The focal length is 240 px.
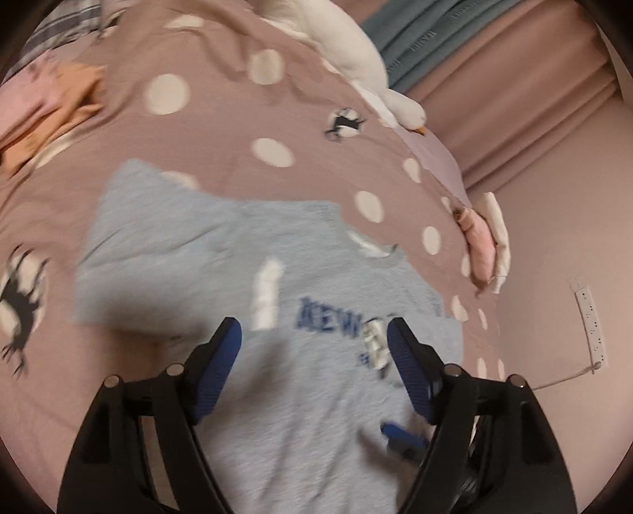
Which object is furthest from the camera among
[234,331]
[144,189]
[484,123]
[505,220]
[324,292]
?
[505,220]

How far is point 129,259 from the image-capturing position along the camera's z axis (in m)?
0.157

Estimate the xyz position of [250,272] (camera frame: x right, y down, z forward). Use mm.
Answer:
(-67, 14, 234)

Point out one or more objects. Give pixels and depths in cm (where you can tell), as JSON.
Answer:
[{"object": "dusty-pink bedcover", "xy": [222, 131], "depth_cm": 30.6}, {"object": "white power strip", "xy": [589, 316]}, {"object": "white plush duck", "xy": [356, 59], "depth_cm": 44.1}]

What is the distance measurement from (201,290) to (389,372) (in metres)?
0.249

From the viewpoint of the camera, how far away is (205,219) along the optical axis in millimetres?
223

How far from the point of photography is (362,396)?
0.797ft

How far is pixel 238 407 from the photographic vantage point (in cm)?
16.6

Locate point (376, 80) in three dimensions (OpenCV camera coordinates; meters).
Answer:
(0.165, -0.504, 0.537)

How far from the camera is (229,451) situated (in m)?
0.140

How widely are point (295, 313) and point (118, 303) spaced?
0.173 metres

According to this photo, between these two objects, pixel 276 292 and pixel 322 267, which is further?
pixel 322 267

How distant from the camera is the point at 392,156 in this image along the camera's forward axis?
48.8cm

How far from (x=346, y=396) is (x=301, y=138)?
40.6cm

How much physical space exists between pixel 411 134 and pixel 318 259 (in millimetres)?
807

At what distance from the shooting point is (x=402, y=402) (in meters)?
0.271

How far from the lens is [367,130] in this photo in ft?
1.483

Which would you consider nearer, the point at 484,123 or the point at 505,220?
the point at 484,123
